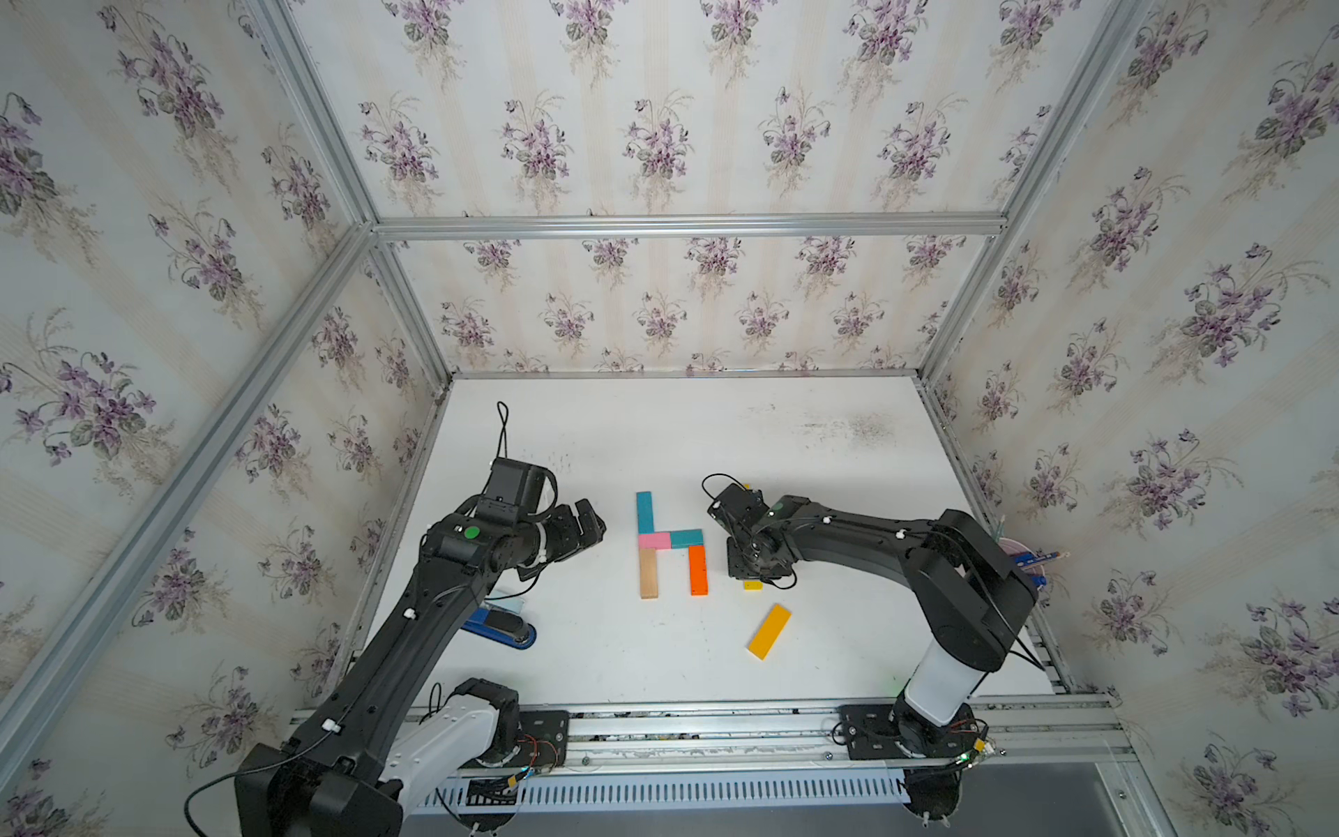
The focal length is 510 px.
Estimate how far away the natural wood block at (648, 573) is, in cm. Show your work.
Actual span ≈ 9.1 cm
Endpoints: (648, 547), (648, 599)
Apparent span = 599 - 547 = 52 px
Depth = focal length * actual span / apparent span = 510 * 9.1 / 52 = 89.2 cm
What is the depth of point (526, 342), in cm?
119.6
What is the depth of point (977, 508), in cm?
103.5
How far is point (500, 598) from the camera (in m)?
0.634
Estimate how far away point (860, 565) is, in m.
0.571
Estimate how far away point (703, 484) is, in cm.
78.3
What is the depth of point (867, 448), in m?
1.100
